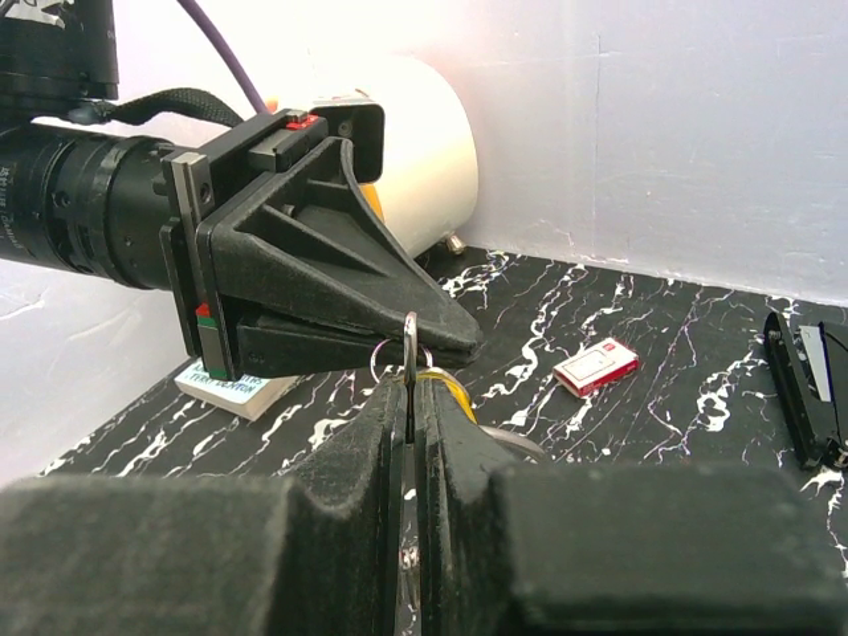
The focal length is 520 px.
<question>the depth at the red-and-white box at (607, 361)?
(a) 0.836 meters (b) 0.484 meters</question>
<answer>(b)</answer>
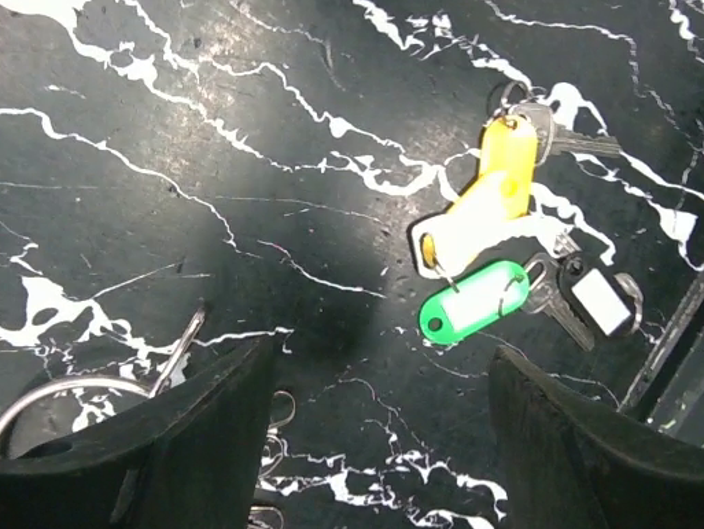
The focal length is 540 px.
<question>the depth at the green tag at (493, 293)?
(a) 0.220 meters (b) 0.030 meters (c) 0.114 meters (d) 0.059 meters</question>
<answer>(a)</answer>
